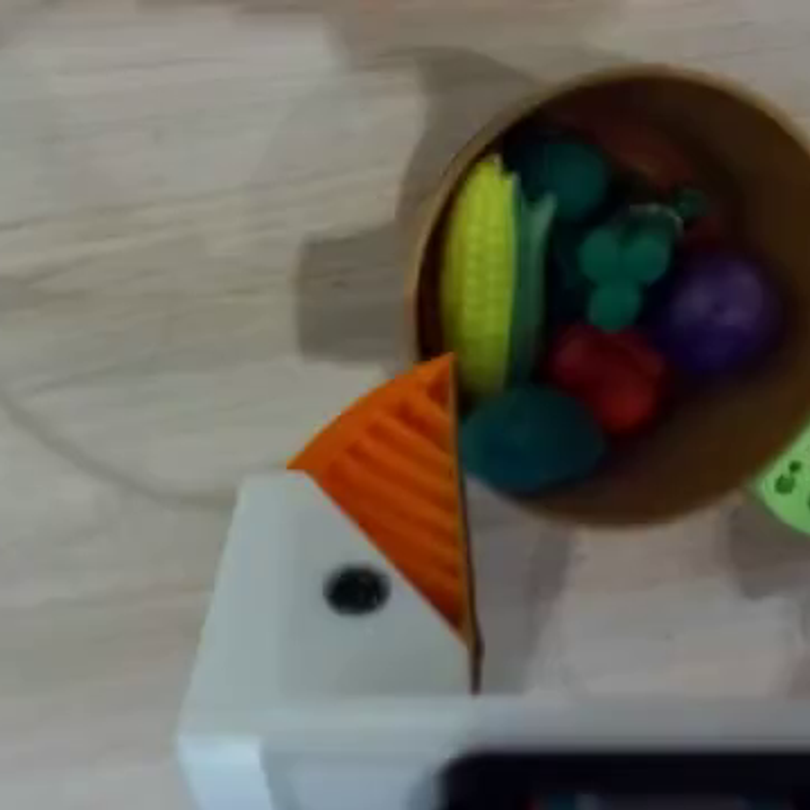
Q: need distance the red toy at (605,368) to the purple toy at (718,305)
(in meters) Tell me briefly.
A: Around 0.045 m.
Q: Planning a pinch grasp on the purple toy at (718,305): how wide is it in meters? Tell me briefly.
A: Looks like 0.039 m.
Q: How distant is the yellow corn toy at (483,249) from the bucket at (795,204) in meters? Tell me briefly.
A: Best guess: 0.105 m.
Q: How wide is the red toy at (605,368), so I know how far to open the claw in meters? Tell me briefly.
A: 0.030 m or so.
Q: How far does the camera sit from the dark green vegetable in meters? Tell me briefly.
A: Roughly 0.275 m from the viewpoint.
